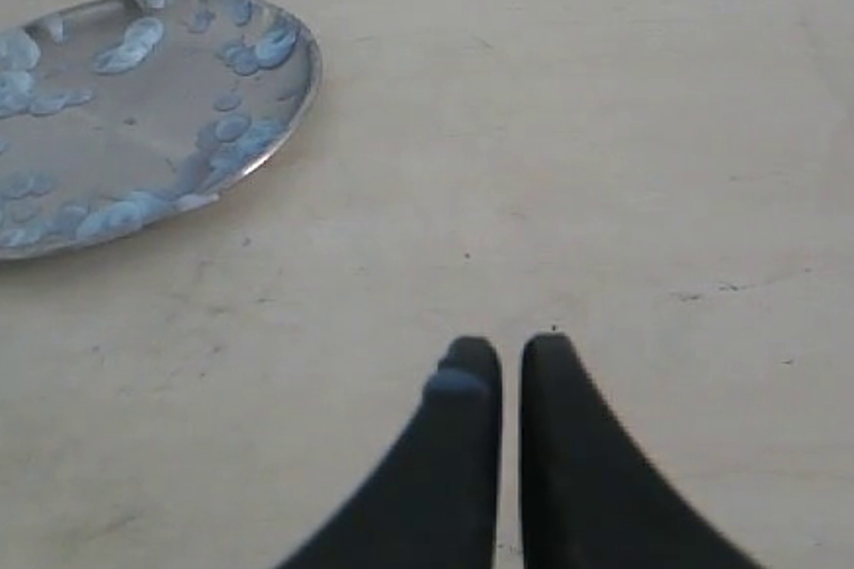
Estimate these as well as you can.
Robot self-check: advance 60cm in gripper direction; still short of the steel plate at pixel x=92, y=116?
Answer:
nope
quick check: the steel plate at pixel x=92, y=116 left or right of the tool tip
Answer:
Left, I think.
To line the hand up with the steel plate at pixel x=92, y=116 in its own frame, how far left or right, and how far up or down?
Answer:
Move the gripper 20.4cm left and 7.9cm down.
